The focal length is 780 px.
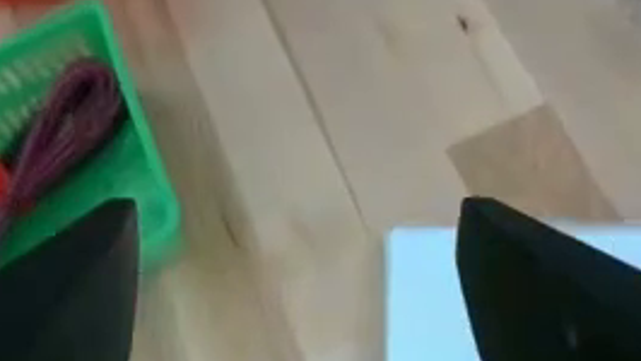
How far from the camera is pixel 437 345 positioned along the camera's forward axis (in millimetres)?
297

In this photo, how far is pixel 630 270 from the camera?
8.7 centimetres

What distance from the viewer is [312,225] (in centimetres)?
33.3

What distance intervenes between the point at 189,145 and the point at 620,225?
18.1 centimetres

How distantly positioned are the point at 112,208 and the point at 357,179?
23.9cm

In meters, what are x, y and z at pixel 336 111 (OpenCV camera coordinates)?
(0.006, -0.031, 0.347)

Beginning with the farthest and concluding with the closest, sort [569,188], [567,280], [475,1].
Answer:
[475,1], [569,188], [567,280]

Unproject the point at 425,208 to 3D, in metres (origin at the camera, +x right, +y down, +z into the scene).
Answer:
(0.042, 0.010, 0.328)

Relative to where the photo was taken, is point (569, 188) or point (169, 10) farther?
point (169, 10)

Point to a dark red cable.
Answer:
[83, 114]

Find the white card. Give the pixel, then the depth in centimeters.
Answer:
(442, 352), 29.5 centimeters

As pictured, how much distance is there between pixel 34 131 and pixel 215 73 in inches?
3.45

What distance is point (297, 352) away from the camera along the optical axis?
0.317 meters

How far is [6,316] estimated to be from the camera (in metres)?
0.069

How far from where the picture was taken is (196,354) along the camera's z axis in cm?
32.3

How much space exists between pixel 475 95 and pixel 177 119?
0.441 ft

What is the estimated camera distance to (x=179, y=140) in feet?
1.166

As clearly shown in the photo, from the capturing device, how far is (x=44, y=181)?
33.3 centimetres

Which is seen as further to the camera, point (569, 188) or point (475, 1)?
point (475, 1)
